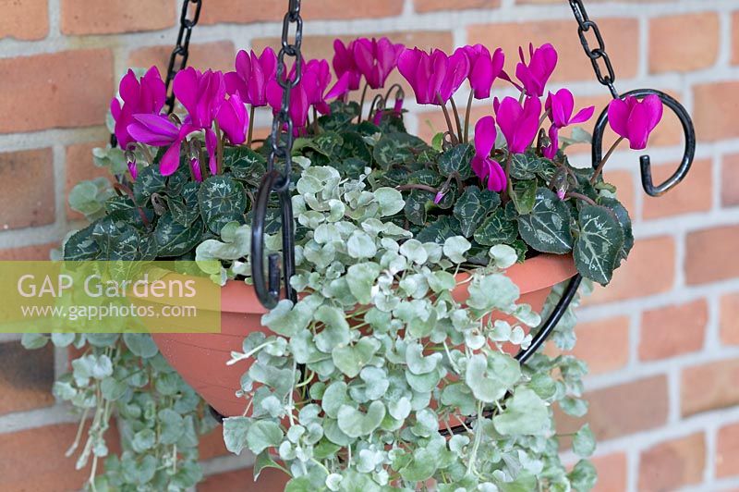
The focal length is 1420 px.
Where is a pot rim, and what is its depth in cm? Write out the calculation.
Position in the image: (517, 273)
Edge pixels: (221, 301), (575, 270)
Apparent size = √((575 − 221)² + (301 − 270)²) = 355 px
Physical size ≈ 25.0 cm
Depth = focal length × physical size ÷ apparent size = 1420 × 25.0 ÷ 355 = 100.0 cm
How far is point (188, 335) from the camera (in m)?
0.998
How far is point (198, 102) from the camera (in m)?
0.982
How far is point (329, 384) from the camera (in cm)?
95.9
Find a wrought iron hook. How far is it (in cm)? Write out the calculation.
Position in the image: (288, 243)
Edge pixels: (272, 308), (273, 169)
Apparent size = √((273 − 272)² + (308 − 169)²) = 139 px
Physical size ≈ 8.7 cm
Depth = focal length × physical size ÷ apparent size = 1420 × 8.7 ÷ 139 = 88.9 cm
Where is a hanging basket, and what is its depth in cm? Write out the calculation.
Position in the image: (249, 313)
Edge pixels: (172, 362), (575, 269)
Apparent size = √((575 − 172)² + (362 − 269)²) = 414 px
Physical size ≈ 29.3 cm
Depth = focal length × physical size ÷ apparent size = 1420 × 29.3 ÷ 414 = 100.5 cm
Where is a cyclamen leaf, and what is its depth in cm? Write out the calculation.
Position in the image: (598, 243)
Edge pixels: (597, 281), (599, 206)
Apparent size = √((599 − 597)² + (281 − 206)²) = 75 px
Physical size ≈ 5.2 cm
Depth = focal length × physical size ÷ apparent size = 1420 × 5.2 ÷ 75 = 98.5 cm
